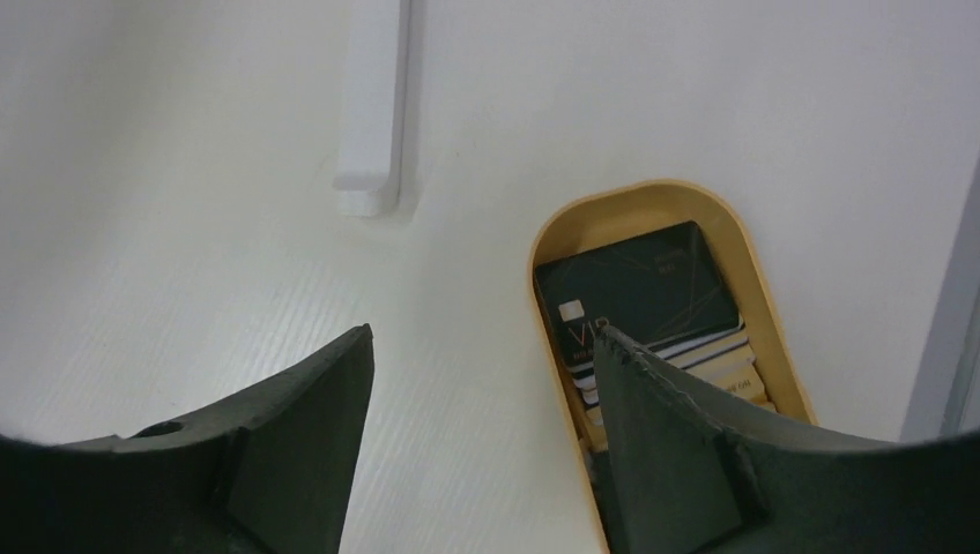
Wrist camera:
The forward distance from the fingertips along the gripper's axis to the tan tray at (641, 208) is 103 millimetres.
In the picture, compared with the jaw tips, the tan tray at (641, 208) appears higher.
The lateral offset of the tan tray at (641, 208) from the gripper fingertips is 78 millimetres right.
